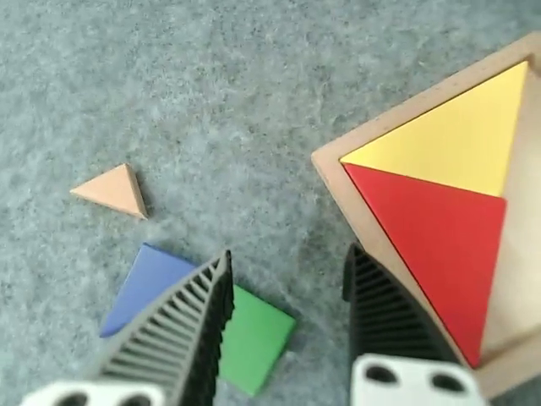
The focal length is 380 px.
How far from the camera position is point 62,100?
0.227m

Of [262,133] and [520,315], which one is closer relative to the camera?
[520,315]

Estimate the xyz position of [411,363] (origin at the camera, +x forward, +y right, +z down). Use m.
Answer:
(0.078, 0.029, 0.032)

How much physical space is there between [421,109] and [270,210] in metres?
0.082

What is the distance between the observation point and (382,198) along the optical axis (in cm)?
16.6

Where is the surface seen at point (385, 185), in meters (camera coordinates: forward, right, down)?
(0.167, 0.050, -0.009)

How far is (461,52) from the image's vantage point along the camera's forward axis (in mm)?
176

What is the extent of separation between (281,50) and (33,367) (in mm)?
201

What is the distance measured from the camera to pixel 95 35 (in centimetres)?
23.6

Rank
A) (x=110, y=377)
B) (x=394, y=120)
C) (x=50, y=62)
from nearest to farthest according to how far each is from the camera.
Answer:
(x=110, y=377)
(x=394, y=120)
(x=50, y=62)

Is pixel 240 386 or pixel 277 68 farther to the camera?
pixel 277 68

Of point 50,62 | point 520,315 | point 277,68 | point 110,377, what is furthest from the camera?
point 50,62

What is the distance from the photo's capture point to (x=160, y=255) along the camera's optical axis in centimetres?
17.7

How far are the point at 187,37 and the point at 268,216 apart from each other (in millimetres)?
118

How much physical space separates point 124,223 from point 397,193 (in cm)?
13.3

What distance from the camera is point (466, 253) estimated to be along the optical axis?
15.4cm

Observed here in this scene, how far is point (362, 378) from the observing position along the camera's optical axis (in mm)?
73

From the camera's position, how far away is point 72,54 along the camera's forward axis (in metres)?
0.236

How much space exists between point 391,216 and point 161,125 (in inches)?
5.03

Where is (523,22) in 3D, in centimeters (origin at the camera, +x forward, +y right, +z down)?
(17.3, 11.6, -8.4)

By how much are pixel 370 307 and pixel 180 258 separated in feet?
0.343

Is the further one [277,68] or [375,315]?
[277,68]

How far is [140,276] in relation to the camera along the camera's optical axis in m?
0.177
